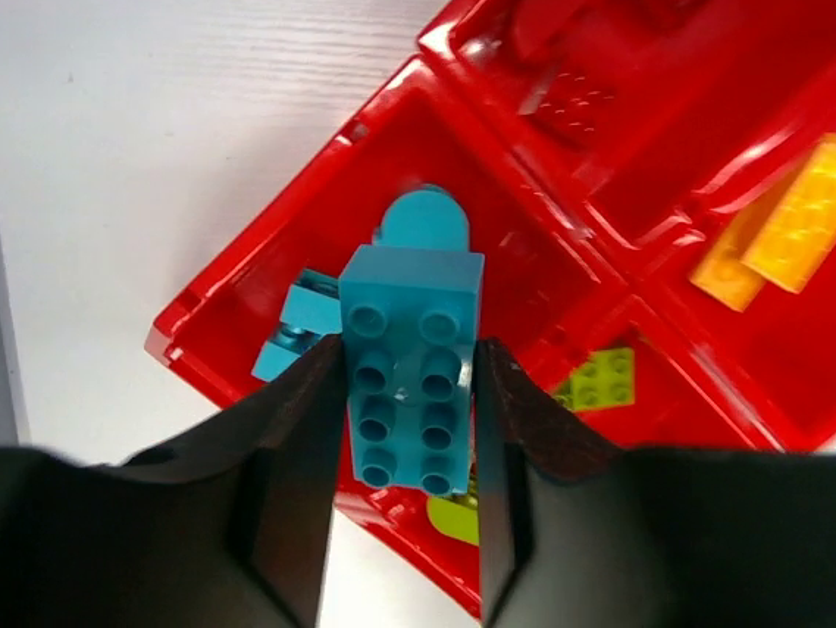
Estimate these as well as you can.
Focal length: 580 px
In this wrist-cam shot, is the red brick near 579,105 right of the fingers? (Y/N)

Y

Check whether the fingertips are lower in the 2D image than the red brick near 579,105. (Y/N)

Y

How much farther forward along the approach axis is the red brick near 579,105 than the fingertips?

15.7 centimeters

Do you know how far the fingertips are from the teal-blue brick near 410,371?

1.0 centimeters

